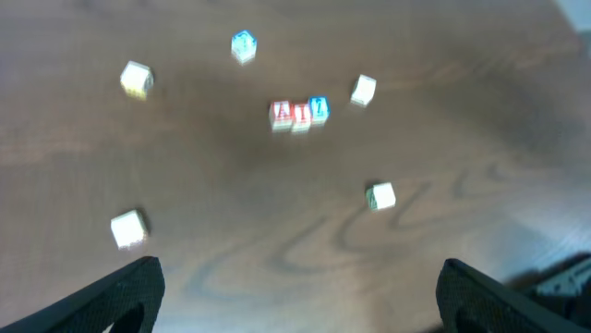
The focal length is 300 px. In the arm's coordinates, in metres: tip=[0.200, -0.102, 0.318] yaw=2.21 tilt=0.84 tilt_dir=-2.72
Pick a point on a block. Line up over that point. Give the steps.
Block: at (127, 227)
Spot straight below the gripper: (237, 275)
Gap right in the image ≈ -0.135 m
Gap up in the image ≈ 0.054 m
Image right, in the arm's axes = (cos(yaw), sin(yaw)) = (cos(2.21), sin(2.21)) = (-0.597, 0.803)
Image up, in the arm's axes = (-sin(yaw), cos(yaw)) = (-0.803, -0.597)
Move = gap right × image right + gap up × image up = -0.135 × (-0.597, 0.803) + 0.054 × (-0.803, -0.597) = (0.037, -0.141) m
Goal = tip + move = (0.200, -0.102) + (0.037, -0.141) = (0.237, -0.243) m
Distance to move = √(0.037² + (-0.141)²) = 0.146 m
Lined up to begin with (within 0.02 m)? 0.146 ≥ 0.02, so no
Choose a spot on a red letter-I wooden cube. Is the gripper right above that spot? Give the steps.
Red letter-I wooden cube: at (280, 111)
Spot straight below the gripper: (237, 275)
Gap right in the image ≈ 0.044 m
Gap up in the image ≈ 0.234 m
Image right, in the arm's axes = (cos(yaw), sin(yaw)) = (cos(2.21), sin(2.21)) = (-0.597, 0.803)
Image up, in the arm's axes = (-sin(yaw), cos(yaw)) = (-0.803, -0.597)
Move = gap right × image right + gap up × image up = 0.044 × (-0.597, 0.803) + 0.234 × (-0.803, -0.597) = (-0.214, -0.104) m
Goal = tip + move = (0.200, -0.102) + (-0.214, -0.104) = (-0.014, -0.206) m
Distance to move = √((-0.214)² + (-0.104)²) = 0.238 m
Lined up (within 0.02 m)? 0.238 ≥ 0.02, so no
